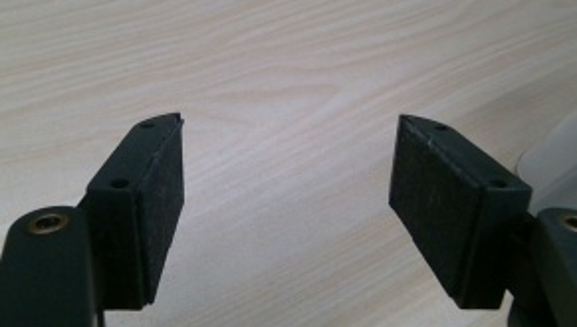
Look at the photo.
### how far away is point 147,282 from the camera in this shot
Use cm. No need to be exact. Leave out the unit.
8

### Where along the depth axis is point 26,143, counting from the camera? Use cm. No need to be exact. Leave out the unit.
19

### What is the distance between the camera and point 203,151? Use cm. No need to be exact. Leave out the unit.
21

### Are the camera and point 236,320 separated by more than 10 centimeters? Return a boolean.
True

